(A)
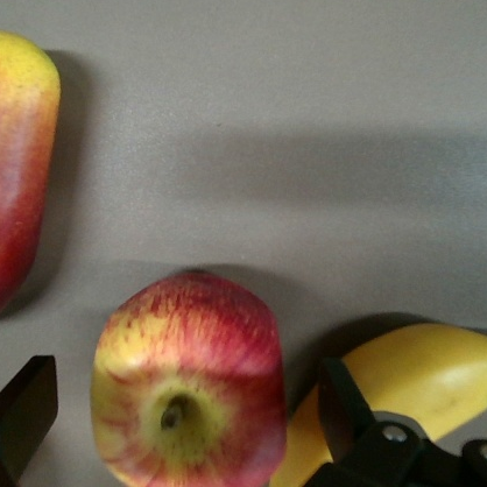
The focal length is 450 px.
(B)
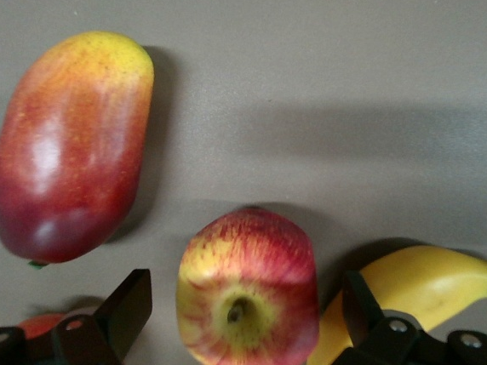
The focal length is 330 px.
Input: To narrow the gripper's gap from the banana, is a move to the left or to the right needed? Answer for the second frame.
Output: Right
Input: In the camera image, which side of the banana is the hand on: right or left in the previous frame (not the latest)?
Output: Left
